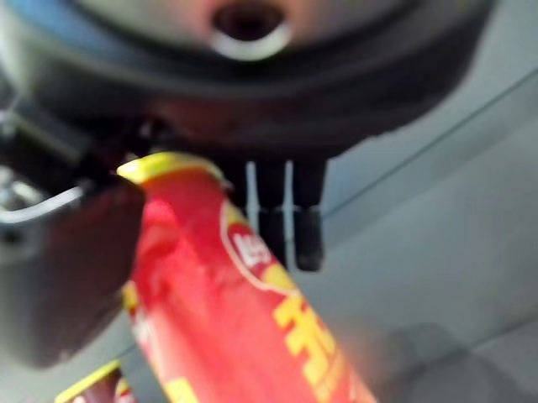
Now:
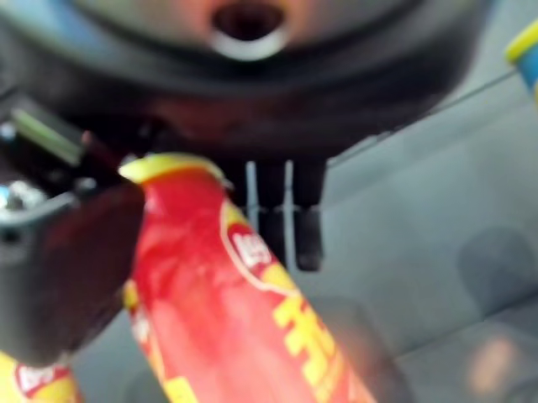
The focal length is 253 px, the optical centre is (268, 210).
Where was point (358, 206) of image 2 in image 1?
[470, 170]
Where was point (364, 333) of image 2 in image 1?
[495, 294]
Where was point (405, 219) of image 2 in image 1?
[527, 175]
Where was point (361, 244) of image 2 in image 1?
[480, 208]
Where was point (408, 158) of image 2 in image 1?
[522, 112]
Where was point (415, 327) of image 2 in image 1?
out of view
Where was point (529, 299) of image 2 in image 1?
out of view
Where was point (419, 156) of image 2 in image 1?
[533, 108]
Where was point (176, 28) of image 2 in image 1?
on the gripper
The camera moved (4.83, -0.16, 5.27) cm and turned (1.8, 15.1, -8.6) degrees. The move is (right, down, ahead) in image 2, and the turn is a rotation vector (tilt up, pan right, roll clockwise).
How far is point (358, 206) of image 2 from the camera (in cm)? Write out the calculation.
Same point in image 1: (470, 170)
Lens distortion: small
Without the rotation = (470, 170) rotated by (-1.8, -15.1, 8.6) degrees = (380, 205)
Disparity in x = 380 - 358 = 22 px
Pixels from centre = 380 - 268 = 112 px
Depth = (focal length · move right - pixels from centre · move ahead) / disparity = (253 · 4.83 - 112 · 5.27) / 22 = (1221.99 - 590.24) / 22 = 631.75 / 22 = 28.7 cm
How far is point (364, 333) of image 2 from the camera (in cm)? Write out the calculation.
Same point in image 1: (495, 294)
Lens distortion: small
Without the rotation = (495, 294) rotated by (-1.8, -15.1, 8.6) degrees = (385, 312)
Disparity in x = 385 - 364 = 21 px
Pixels from centre = 385 - 268 = 117 px
Depth = (focal length · move right - pixels from centre · move ahead) / disparity = (253 · 4.83 - 117 · 5.27) / 21 = (1221.99 - 616.59) / 21 = 605.4 / 21 = 28.8 cm
